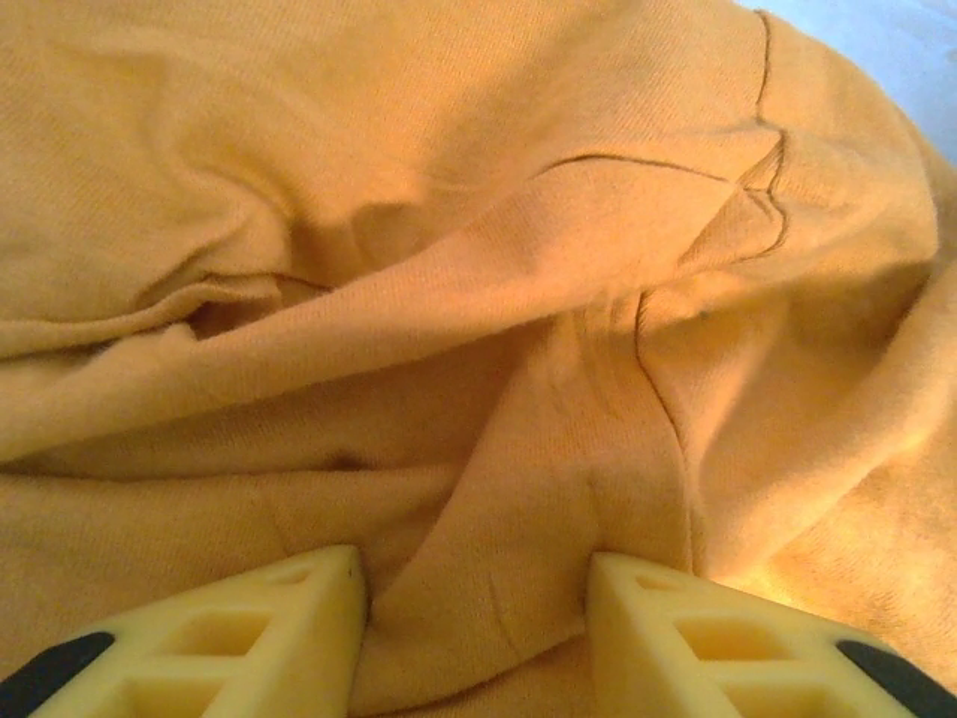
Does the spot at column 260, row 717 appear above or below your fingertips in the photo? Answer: below
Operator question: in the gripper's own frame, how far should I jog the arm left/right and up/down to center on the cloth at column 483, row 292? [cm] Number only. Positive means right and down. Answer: [0.1, -4.5]
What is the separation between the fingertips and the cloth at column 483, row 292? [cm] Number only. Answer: 4.6
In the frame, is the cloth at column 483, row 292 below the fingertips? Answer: no
